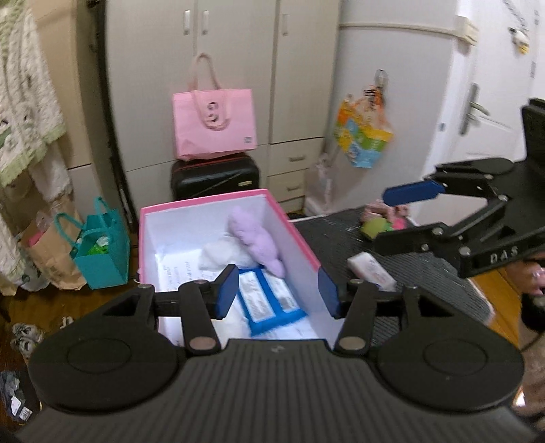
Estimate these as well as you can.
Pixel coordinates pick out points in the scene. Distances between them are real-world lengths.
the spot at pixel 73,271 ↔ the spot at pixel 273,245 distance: 96.2 cm
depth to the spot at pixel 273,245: 39.3 cm
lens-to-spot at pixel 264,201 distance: 42.5 cm
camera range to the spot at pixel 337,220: 54.5 cm
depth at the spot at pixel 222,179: 96.3 cm
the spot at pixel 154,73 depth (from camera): 79.8 cm
